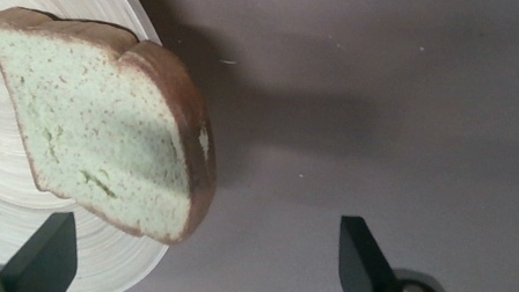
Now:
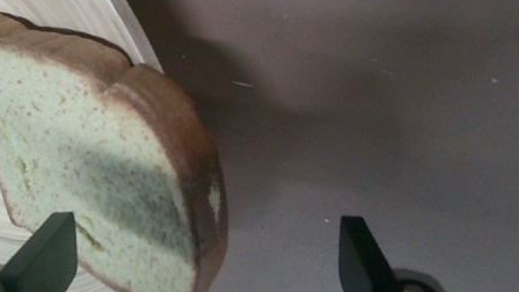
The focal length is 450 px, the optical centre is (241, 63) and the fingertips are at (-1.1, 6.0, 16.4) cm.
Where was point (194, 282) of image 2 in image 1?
[189, 208]
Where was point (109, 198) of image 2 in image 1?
[122, 149]
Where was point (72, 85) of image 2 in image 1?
[93, 57]
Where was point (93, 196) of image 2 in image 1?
[109, 149]
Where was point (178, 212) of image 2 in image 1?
[176, 150]
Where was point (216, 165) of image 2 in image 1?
[204, 114]
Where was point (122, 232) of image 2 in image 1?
[132, 176]
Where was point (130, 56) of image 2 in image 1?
[137, 35]
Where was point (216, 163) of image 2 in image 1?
[204, 113]
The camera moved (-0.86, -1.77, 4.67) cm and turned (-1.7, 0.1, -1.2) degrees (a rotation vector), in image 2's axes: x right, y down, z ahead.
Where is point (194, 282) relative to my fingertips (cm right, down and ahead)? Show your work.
Same point in image 1: (189, 208)
Lens distortion: small
Corrected for the turn = (189, 208) rotated by (1.7, -0.1, 1.2) degrees = (186, 192)
Shift in y = 192 − 282 = -90 px
Pixels from centre = 192 − 63 = 129 px
Depth = (focal length × move down − pixels from centre × move ahead) ÷ shift = (450 × (-1.77) − 129 × 4.67) ÷ (-90) = (-796.5 − 602.43) ÷ (-90) = -1398.93 ÷ (-90) = 15.5 cm
Right of the camera = (x − centre x) × depth ÷ focal length = (194 − 241) × 15.5 ÷ 450 = -1.6 cm
Down from the camera = (y − centre y) × depth ÷ focal length = (282 − 63) × 15.5 ÷ 450 = 7.5 cm
Offset = (right, down, depth) − fingertips = (-1.6, 7.5, 15.5) − (-1.1, 6.0, 16.4) = (-0.5, 1.5, -0.9) cm
Between the fingers? maybe
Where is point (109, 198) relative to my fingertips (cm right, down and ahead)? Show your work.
Same point in image 1: (122, 149)
Lens distortion: small
Corrected for the turn = (122, 149) rotated by (1.7, -0.1, 1.2) degrees = (120, 133)
Shift in y = 133 − 198 = -65 px
Pixels from centre = 133 − 63 = 70 px
Depth = (focal length × move down − pixels from centre × move ahead) ÷ shift = (450 × (-1.77) − 70 × 4.67) ÷ (-65) = (-796.5 − 326.9) ÷ (-65) = -1123.4 ÷ (-65) = 17.3 cm
Right of the camera = (x − centre x) × depth ÷ focal length = (109 − 241) × 17.3 ÷ 450 = -5.1 cm
Down from the camera = (y − centre y) × depth ÷ focal length = (198 − 63) × 17.3 ÷ 450 = 5.2 cm
Offset = (right, down, depth) − fingertips = (-5.1, 5.2, 17.3) − (-1.1, 6.0, 16.4) = (-4.0, -0.8, 0.9) cm
Between the fingers? maybe
